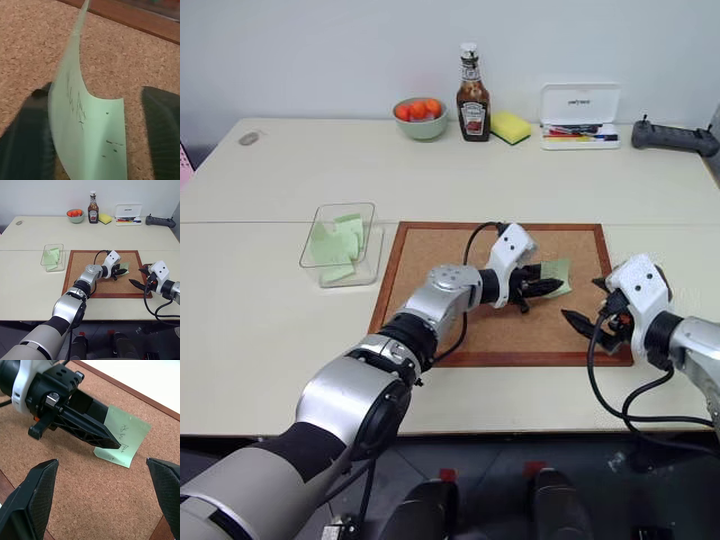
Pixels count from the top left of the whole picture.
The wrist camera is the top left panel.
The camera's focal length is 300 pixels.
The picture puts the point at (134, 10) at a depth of 19 cm.
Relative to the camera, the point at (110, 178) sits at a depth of 12 cm.
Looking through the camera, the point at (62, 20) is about 18 cm away.
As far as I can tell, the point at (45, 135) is 8 cm from the camera.
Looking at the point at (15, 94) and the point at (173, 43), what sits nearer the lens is the point at (15, 94).
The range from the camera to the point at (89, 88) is 15 cm.
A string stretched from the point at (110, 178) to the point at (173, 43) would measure 10 cm.
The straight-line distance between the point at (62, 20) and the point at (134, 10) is 5 cm.
